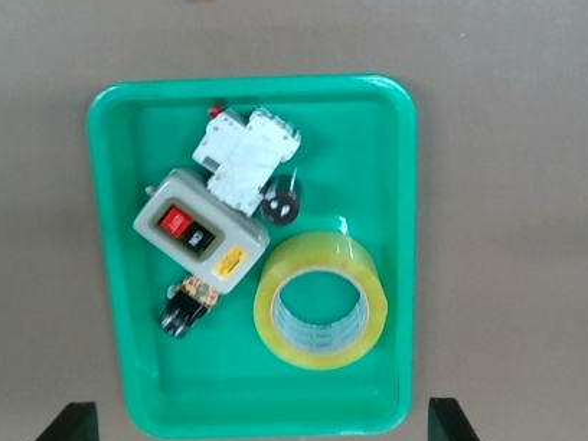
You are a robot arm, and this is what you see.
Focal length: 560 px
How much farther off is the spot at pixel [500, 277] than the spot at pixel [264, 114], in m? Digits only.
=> 0.072
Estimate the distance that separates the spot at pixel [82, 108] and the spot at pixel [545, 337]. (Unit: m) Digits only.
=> 0.466
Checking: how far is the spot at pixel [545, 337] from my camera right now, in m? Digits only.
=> 0.526
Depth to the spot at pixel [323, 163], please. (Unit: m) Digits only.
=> 0.475
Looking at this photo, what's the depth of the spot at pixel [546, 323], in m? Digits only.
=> 0.521
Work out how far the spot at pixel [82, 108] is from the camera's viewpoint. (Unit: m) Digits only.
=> 0.467
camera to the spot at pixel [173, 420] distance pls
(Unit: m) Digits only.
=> 0.537
